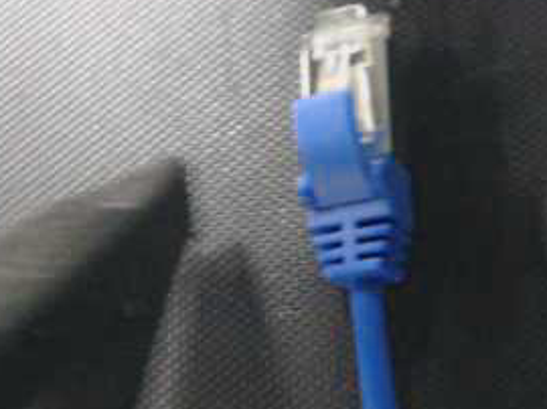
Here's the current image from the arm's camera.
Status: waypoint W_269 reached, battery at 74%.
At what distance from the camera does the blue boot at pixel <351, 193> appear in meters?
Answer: 0.15 m
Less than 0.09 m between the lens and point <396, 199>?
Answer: No
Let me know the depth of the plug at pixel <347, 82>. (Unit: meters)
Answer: 0.16 m
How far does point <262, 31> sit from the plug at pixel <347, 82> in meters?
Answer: 0.02 m
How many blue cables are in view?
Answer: There is one blue cable.
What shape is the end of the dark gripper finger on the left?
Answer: Tapered to a point
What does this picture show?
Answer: A cable with a clear-tipped connector lies on a dark textured surface, with a dark gripper finger to its left.
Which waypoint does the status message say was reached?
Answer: W_269
